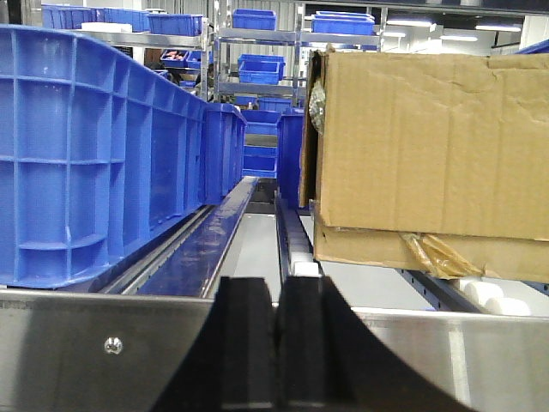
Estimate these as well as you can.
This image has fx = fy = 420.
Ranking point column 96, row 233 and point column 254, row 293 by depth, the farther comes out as point column 96, row 233.
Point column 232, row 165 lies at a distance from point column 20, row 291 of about 613 mm.
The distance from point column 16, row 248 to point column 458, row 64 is 359 mm.
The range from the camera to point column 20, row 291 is 203 mm.
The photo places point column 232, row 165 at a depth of 807 mm.
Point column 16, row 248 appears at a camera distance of 264 mm.
